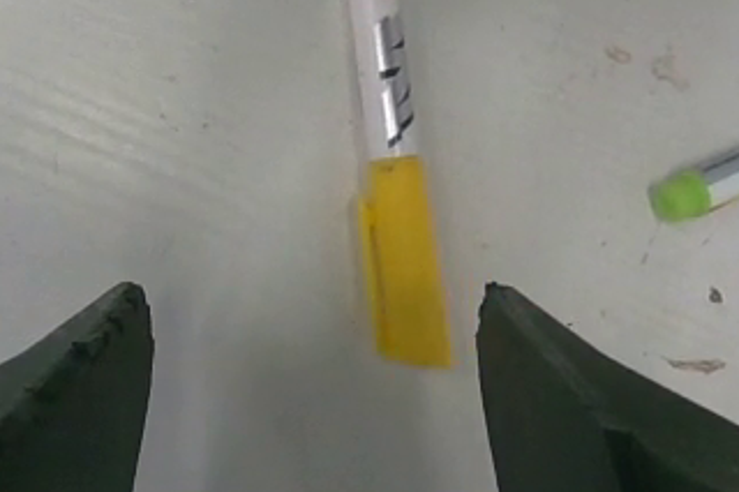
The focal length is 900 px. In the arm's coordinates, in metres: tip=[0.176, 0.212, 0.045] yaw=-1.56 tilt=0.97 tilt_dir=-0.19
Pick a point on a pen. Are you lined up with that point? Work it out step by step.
Pen: at (396, 218)
Going straight down, the gripper lands at: (275, 298)
Gap right in the image ≈ 0.021 m
Gap up in the image ≈ 0.016 m
Image right, in the arm's axes = (cos(yaw), sin(yaw)) = (cos(-1.56), sin(-1.56)) = (0.011, -1.000)
Image up, in the arm's axes = (-sin(yaw), cos(yaw)) = (1.000, 0.011)
Move = gap right · image right + gap up · image up = 0.021 · (0.011, -1.000) + 0.016 · (1.000, 0.011) = (0.016, -0.021) m
New position = tip + move = (0.176, 0.212) + (0.016, -0.021) = (0.192, 0.191) m
Length of the move = √(0.016² + (-0.021)²) = 0.026 m
Lined up (within 0.02 m)? 0.026 ≥ 0.02, so no
